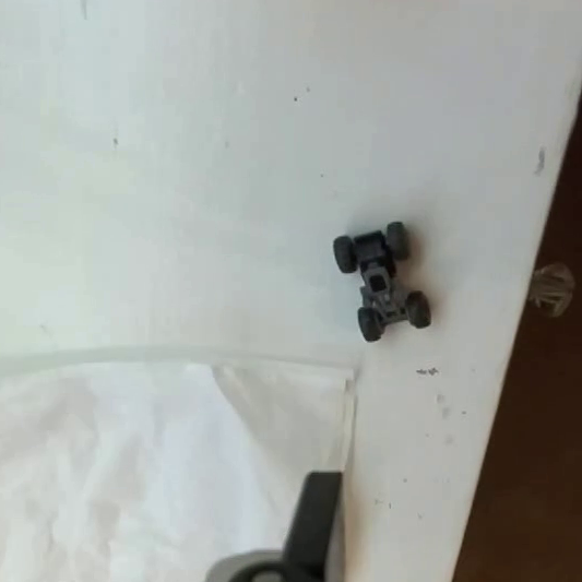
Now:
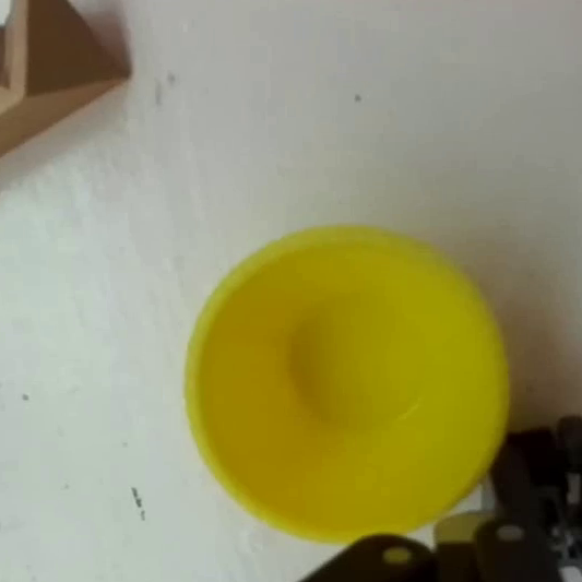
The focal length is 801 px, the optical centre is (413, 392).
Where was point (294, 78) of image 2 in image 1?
out of view
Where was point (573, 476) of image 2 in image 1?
on the gripper
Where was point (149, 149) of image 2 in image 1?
out of view
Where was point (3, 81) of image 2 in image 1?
out of view
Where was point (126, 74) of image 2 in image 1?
out of view
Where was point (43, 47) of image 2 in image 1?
out of view
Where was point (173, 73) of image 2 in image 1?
out of view
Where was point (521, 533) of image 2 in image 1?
on the gripper
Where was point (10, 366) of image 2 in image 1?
out of view
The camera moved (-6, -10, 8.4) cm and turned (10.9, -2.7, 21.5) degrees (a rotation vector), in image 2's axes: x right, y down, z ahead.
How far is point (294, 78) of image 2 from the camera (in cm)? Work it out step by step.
In image 1: out of view, so can't triangulate
Depth ≈ 16.4 cm
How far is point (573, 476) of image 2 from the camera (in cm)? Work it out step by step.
In image 1: it moves with the camera, so can't triangulate
Depth ≈ 16.6 cm
